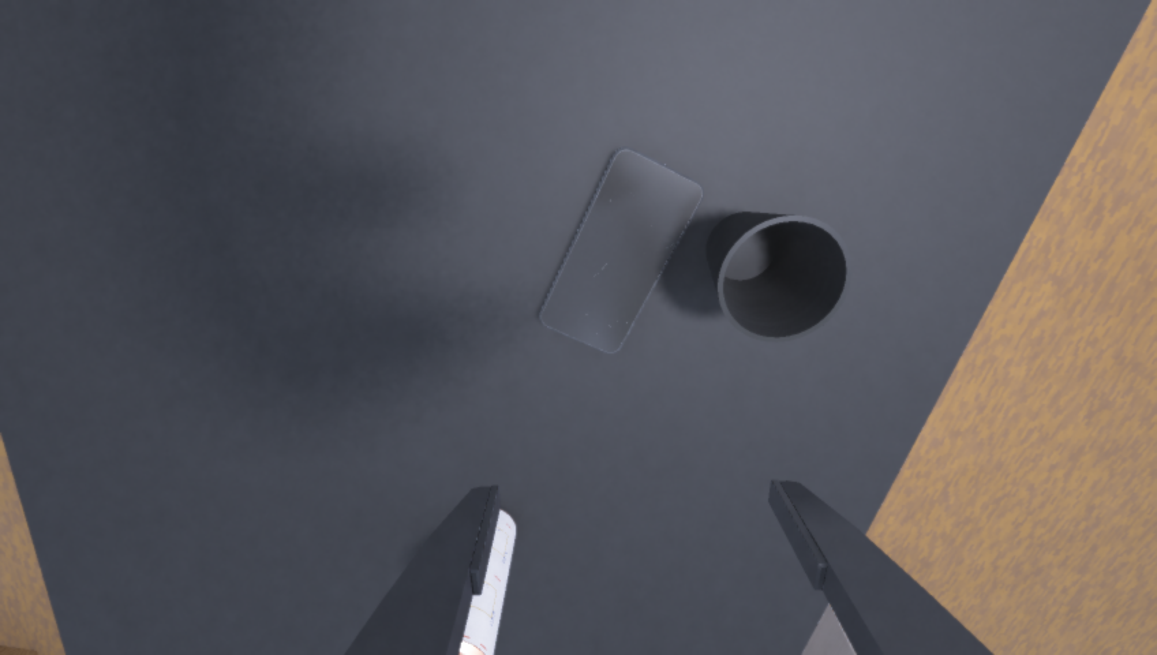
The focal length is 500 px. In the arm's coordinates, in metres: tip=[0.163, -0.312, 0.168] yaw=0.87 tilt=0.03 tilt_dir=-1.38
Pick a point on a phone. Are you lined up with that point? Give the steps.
Phone: at (620, 250)
Spot straight below the gripper: (604, 239)
Error right in the picture ≈ 0.011 m
Error up in the picture ≈ -0.007 m
Picture right, in the arm's axes = (cos(yaw), sin(yaw)) = (cos(0.87), sin(0.87)) = (0.645, 0.764)
Picture up, in the arm's axes = (-sin(yaw), cos(yaw)) = (-0.764, 0.645)
Move = error right * picture right + error up * picture up = 0.011 * (0.645, 0.764) + (-0.007) * (-0.764, 0.645) = (0.012, 0.004) m
Target = tip + move = (0.163, -0.312) + (0.012, 0.004) = (0.175, -0.308) m
Distance to move = sqrt(0.012^2 + 0.004^2) = 0.013 m
Lined up (within 0.02 m)? 0.013 < 0.02, so yes
